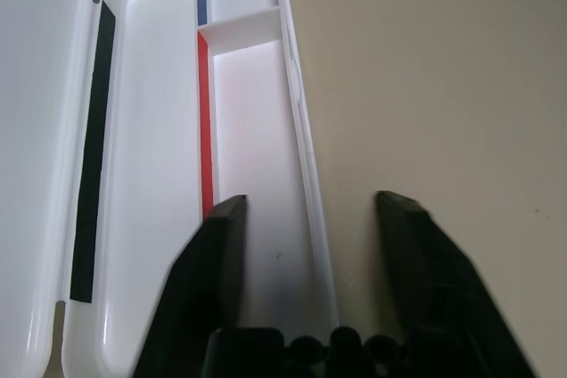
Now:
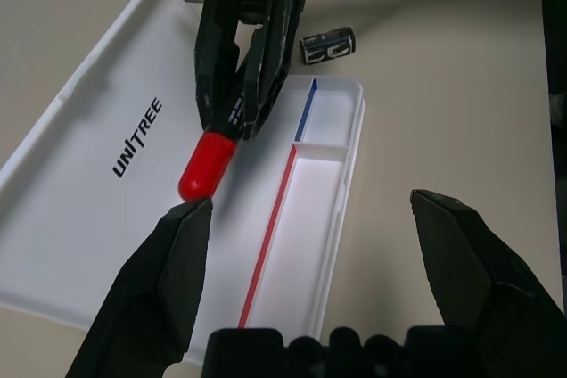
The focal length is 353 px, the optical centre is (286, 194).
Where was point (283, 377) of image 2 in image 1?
on the gripper
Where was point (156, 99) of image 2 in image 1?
out of view
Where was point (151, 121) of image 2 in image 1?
out of view
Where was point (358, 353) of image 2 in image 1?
on the gripper
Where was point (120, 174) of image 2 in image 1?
out of view
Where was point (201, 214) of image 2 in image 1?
on the gripper
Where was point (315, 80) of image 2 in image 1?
out of view
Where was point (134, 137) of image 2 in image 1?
out of view
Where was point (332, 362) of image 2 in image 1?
on the gripper
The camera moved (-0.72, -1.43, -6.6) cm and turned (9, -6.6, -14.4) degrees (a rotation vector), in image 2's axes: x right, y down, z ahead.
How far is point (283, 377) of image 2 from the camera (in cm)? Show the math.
In image 1: it moves with the camera, so can't triangulate
Estimated depth ≈ 5.8 cm
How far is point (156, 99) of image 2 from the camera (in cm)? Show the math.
In image 1: out of view, so can't triangulate
Estimated depth ≈ 20.3 cm
